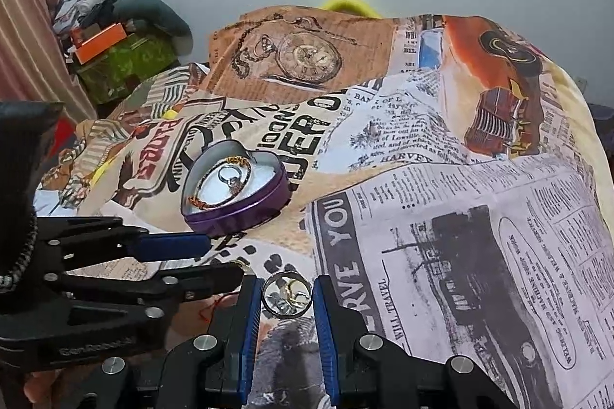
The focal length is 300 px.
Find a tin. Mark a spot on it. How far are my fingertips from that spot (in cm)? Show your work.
Where the fingertips would meet: pixel (284, 294), depth ~ 12.9 cm
Tin: pixel (243, 217), depth ~ 26.0 cm
Ahead = object depth - fingertip depth = 26.0 - 12.9 = 13.1 cm
Right of the fingertips ~ -3.4 cm
Down from the fingertips ~ -3.1 cm
Distance = sqrt(ahead**2 + right**2 + down**2) = sqrt(13.1**2 + (-3.4)**2 + (-3.1)**2) = 13.9 cm
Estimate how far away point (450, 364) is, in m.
0.07
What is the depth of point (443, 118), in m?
0.32
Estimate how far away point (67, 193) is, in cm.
68.4
